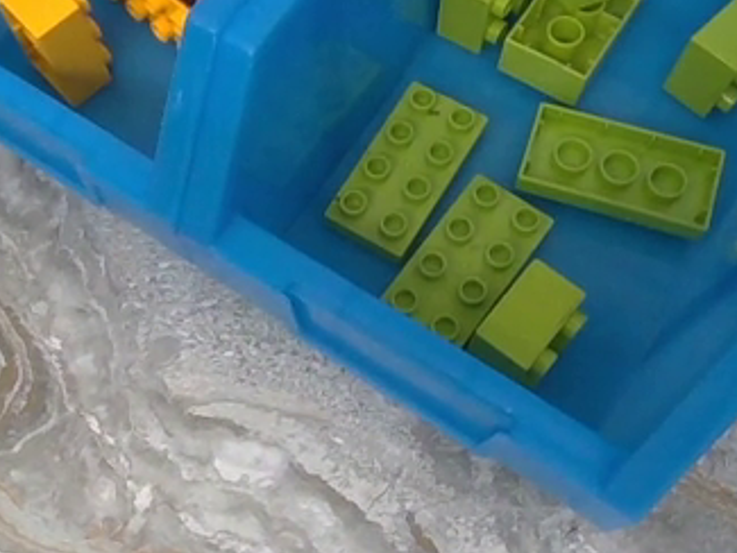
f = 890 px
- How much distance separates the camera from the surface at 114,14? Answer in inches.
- About 14.0 inches.
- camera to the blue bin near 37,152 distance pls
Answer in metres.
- 0.298 metres, roughly.
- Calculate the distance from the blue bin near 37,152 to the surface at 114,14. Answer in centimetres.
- Roughly 8.6 centimetres in a straight line.
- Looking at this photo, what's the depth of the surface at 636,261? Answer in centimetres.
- It's roughly 32.2 centimetres from the lens.
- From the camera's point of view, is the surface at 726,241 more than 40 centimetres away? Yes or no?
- no
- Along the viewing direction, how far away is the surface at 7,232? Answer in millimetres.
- Estimated at 324 millimetres.
